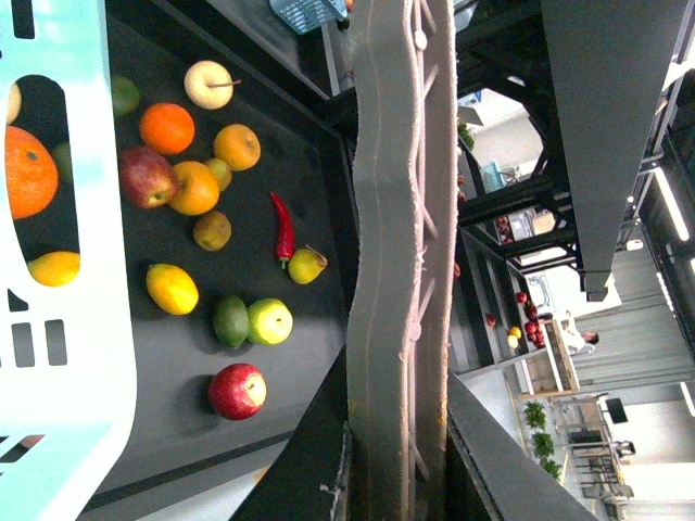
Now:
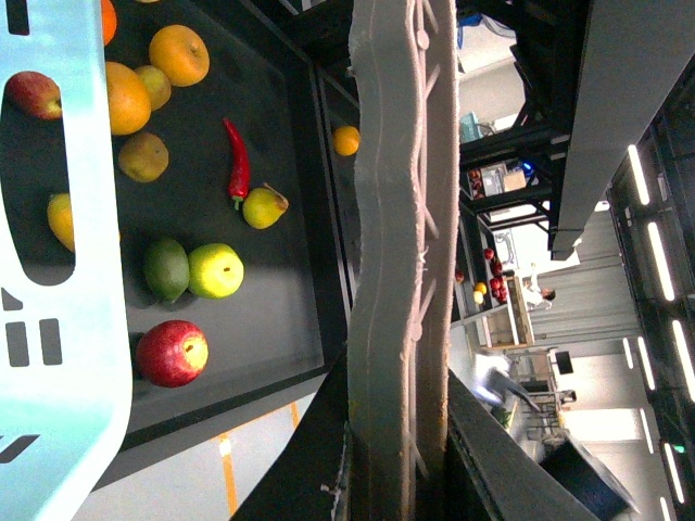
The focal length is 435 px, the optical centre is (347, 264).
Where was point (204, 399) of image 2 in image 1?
[262, 433]
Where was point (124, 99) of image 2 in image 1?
[201, 188]
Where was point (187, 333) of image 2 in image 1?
[249, 374]
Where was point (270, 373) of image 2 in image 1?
hidden
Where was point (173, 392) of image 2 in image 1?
[239, 424]
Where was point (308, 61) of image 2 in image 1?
[339, 137]
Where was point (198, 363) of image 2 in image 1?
[258, 399]
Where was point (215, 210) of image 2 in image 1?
[267, 270]
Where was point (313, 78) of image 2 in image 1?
[344, 151]
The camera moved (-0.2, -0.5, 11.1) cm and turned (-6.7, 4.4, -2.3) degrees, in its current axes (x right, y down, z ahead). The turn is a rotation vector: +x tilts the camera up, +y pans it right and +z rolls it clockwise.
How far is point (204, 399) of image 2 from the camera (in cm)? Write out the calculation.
Same point in image 1: (262, 433)
Lens distortion: small
Corrected for the turn = (262, 433) rotated by (6.7, -4.4, 2.3) degrees = (225, 375)
Disparity in y = 375 - 399 = -24 px
Pixels from centre = 375 - 264 = 111 px
Depth = (focal length · move down - pixels from centre · move ahead) / disparity = (435 · (-0.5) - 111 · 11.1) / (-24) = (-217.5 - 1232.1) / (-24) = -1449.6 / (-24) = 60.4 cm
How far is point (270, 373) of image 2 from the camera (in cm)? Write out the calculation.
Same point in image 1: hidden, so can't triangulate
Estimated depth ≈ 74.9 cm
